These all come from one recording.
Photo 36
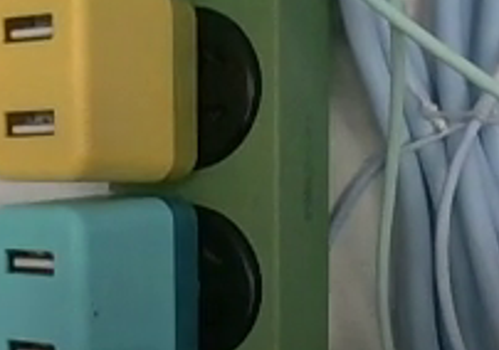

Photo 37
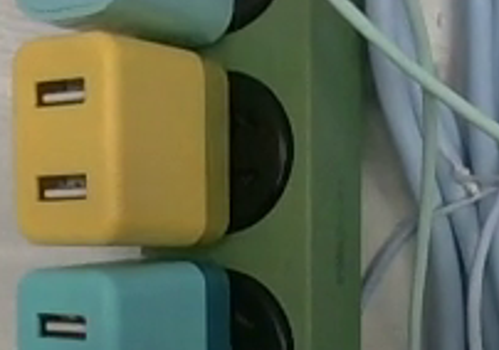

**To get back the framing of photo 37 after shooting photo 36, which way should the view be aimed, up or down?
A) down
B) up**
B

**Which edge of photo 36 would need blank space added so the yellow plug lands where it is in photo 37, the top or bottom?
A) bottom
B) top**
B

